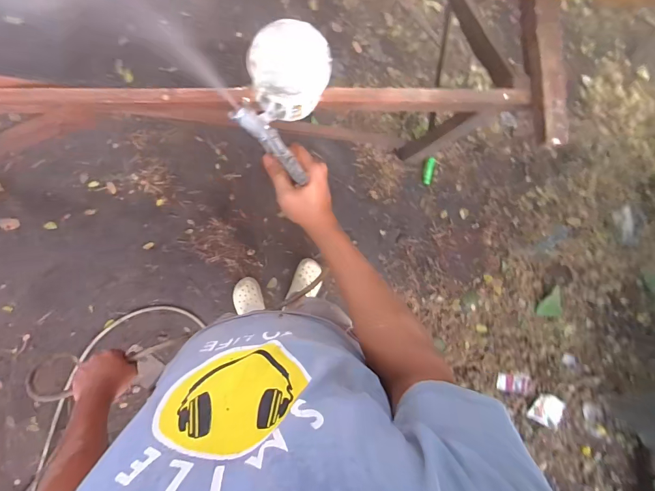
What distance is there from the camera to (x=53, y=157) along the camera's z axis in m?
1.28

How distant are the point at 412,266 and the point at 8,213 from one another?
1.46 metres

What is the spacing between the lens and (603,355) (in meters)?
1.50

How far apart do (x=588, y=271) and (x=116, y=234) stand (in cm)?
186.1

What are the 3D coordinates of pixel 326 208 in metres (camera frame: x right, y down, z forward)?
(-0.001, -0.050, 0.496)

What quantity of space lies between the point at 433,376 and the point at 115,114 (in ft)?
4.50

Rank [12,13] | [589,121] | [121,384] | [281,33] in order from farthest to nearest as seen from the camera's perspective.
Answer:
1. [589,121]
2. [12,13]
3. [121,384]
4. [281,33]

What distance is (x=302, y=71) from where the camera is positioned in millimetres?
370

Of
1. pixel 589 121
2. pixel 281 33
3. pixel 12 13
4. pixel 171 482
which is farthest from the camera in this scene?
pixel 589 121

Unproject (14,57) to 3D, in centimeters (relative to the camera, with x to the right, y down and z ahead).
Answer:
(-113.2, -68.1, 132.2)

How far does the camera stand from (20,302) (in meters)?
1.27

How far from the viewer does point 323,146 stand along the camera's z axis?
1.44 metres

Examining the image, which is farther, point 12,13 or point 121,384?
point 12,13

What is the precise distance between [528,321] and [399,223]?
0.66 m

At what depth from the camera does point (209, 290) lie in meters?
1.38

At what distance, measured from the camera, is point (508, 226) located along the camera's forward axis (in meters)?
1.49

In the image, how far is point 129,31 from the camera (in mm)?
1339

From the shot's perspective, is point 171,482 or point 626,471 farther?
point 626,471

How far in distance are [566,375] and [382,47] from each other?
1.49 meters

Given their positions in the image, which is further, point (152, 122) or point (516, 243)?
point (516, 243)

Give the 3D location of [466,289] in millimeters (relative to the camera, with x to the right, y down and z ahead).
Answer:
(553, 175, 1458)

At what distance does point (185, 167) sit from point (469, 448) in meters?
1.32

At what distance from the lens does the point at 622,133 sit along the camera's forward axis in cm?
149.7
